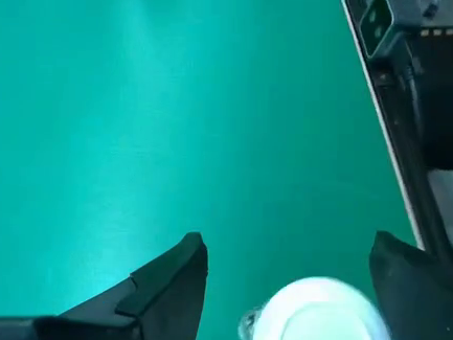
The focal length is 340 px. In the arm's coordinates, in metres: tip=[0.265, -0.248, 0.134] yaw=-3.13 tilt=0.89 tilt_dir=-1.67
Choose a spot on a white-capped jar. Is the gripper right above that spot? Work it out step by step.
White-capped jar: at (322, 329)
Where the gripper would land: (247, 319)
Offset right in the picture ~ 0.011 m
Offset up in the picture ~ -0.023 m
Picture right, in the arm's axes = (cos(yaw), sin(yaw)) = (cos(-3.13), sin(-3.13)) = (-1.000, -0.012)
Picture up, in the arm's axes = (-sin(yaw), cos(yaw)) = (0.012, -1.000)
Move = offset right * picture right + offset up * picture up = 0.011 * (-1.000, -0.012) + (-0.023) * (0.012, -1.000) = (-0.011, 0.023) m
Goal = tip + move = (0.265, -0.248) + (-0.011, 0.023) = (0.254, -0.225) m
Distance to move = sqrt((-0.011)**2 + 0.023**2) = 0.025 m
Lined up (within 0.02 m)? 0.025 >= 0.02, so no
